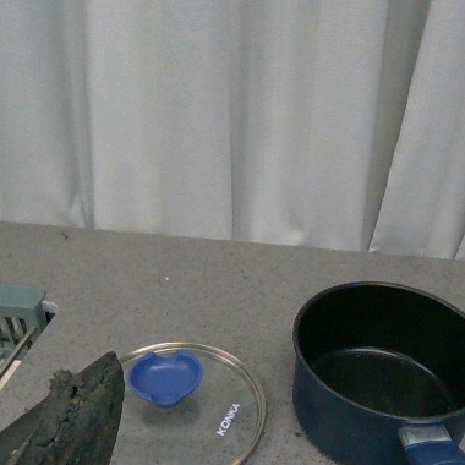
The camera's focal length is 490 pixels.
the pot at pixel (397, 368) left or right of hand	right
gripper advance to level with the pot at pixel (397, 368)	310 millimetres
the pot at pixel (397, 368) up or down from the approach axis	down
